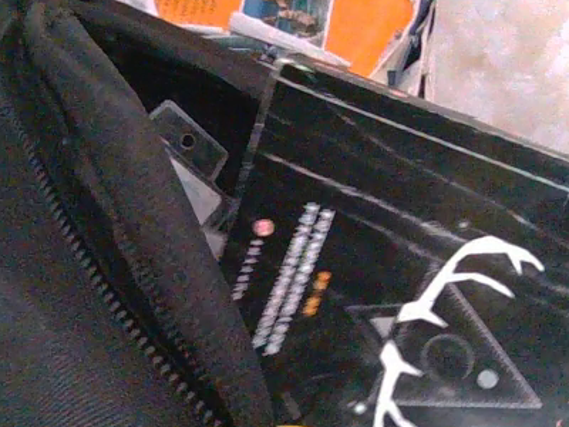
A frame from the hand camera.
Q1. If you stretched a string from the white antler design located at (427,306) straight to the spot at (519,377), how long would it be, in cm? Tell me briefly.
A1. They're about 3.6 cm apart.

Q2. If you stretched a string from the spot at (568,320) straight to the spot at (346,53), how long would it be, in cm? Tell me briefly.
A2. They're about 22.3 cm apart.

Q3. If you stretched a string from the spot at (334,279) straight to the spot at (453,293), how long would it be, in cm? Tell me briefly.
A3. They're about 3.7 cm apart.

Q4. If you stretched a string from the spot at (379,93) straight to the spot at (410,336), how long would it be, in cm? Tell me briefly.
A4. They're about 7.7 cm apart.

